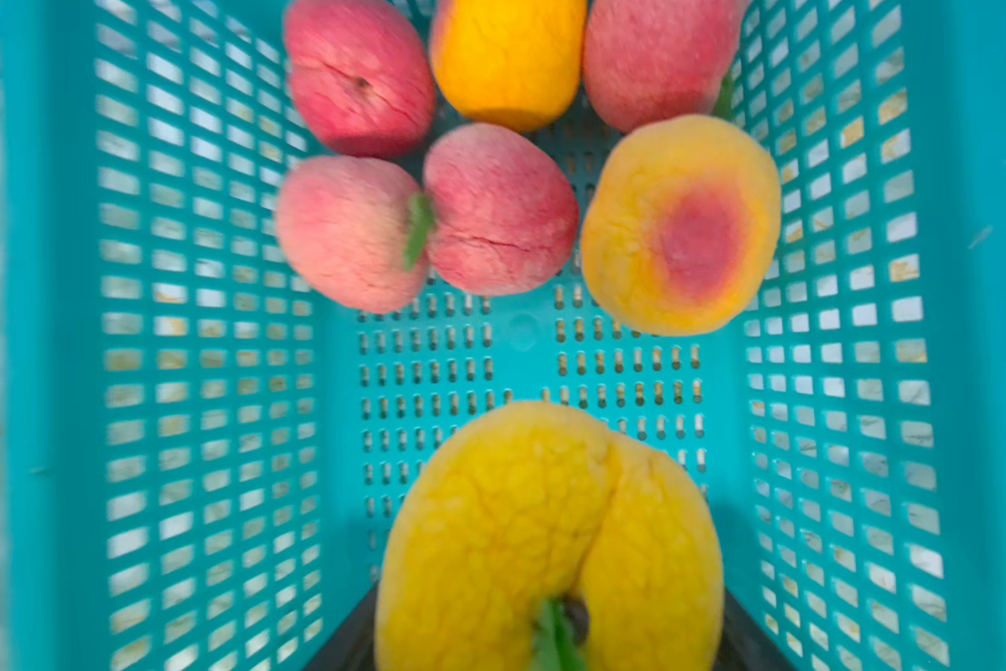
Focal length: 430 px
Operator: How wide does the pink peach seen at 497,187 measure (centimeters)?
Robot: around 5.6 centimetres
